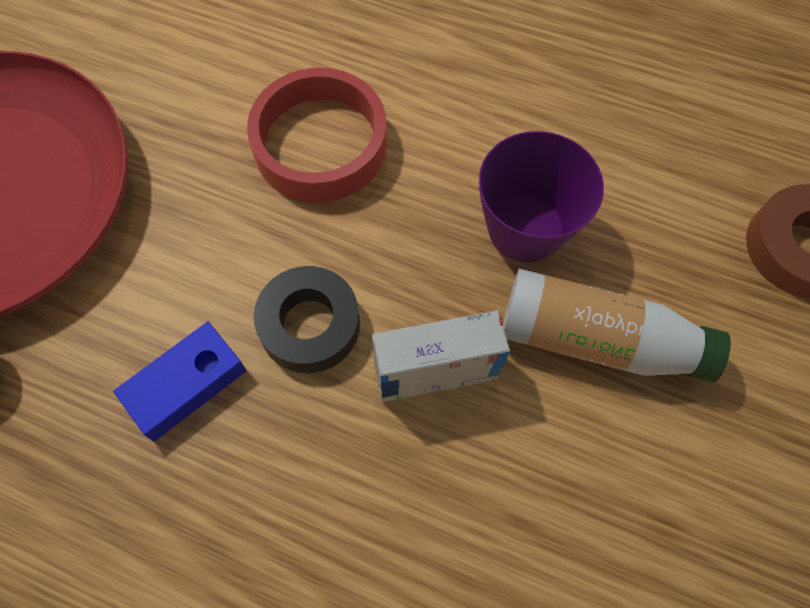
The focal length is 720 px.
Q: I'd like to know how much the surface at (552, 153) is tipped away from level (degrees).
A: 78
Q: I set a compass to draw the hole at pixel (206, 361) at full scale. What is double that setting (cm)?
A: 1.4
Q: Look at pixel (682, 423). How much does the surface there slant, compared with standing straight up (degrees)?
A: 90
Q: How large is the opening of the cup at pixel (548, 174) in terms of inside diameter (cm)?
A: 6.9
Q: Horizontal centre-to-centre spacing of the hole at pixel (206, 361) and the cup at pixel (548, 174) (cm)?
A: 21.5
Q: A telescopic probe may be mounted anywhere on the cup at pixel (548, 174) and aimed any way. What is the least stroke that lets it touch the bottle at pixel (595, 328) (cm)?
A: 1.2
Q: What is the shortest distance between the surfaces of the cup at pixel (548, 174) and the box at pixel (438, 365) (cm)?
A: 4.7
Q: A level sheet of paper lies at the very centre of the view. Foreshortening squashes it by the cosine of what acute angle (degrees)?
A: 23
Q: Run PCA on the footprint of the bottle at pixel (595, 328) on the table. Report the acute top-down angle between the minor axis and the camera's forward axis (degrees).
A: 16
